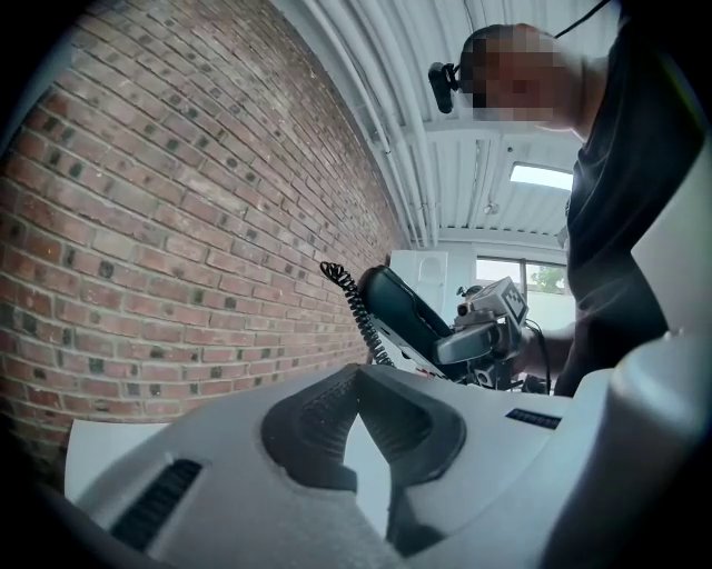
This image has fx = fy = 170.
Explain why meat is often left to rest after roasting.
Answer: Resting helps the meat keep its juices when it is cut.
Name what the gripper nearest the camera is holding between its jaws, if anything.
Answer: Nothing
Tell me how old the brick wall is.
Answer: I can't tell the wall's age from a photo.
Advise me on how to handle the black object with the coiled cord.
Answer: Lift it gently without yanking the cord.
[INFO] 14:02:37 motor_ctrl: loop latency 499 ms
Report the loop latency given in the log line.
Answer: 499 ms
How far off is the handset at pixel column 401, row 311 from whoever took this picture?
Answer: 15.3 centimeters.
